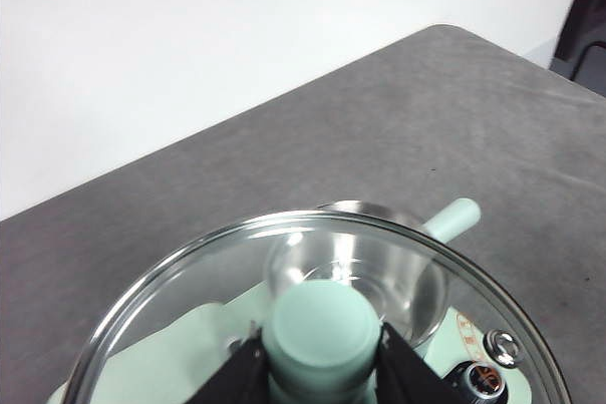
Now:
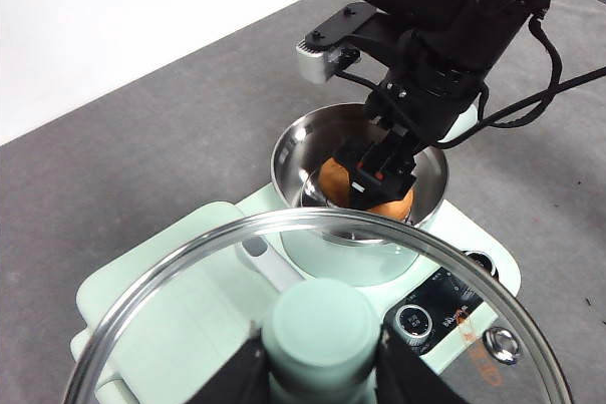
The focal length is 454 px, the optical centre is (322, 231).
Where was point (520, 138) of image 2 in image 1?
[522, 230]
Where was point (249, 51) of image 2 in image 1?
[249, 135]
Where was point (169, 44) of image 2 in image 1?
[169, 128]
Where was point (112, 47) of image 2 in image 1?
[112, 131]
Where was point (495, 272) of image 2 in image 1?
[506, 386]
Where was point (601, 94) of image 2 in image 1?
[603, 185]
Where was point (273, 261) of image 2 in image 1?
hidden
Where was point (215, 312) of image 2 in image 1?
out of view
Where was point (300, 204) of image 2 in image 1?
hidden
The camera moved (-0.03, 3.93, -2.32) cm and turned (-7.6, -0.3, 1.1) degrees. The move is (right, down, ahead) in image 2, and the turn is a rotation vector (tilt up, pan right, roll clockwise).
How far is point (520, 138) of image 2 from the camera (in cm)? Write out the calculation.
In image 1: (522, 230)
Lens distortion: small
Without the rotation = (522, 230) rotated by (7.6, 0.3, -1.1) degrees = (526, 165)
Disparity in y = 165 - 138 = 27 px
Pixels from centre = 165 - 231 = -66 px
Depth = (focal length · move down - pixels from centre · move ahead) / disparity = (454 · 3.93 - (-66) · (-2.32)) / 27 = (1784.22 - 153.12) / 27 = 1631.1 / 27 = 60.4 cm
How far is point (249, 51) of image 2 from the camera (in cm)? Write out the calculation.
In image 1: (249, 135)
Lens distortion: small
Without the rotation = (249, 135) rotated by (7.6, 0.3, -1.1) degrees = (246, 71)
Disparity in y = 71 - 51 = 20 px
Pixels from centre = 71 - 231 = -160 px
Depth = (focal length · move down - pixels from centre · move ahead) / disparity = (454 · 3.93 - (-160) · (-2.32)) / 20 = (1784.22 - 371.2) / 20 = 1413.02 / 20 = 70.7 cm
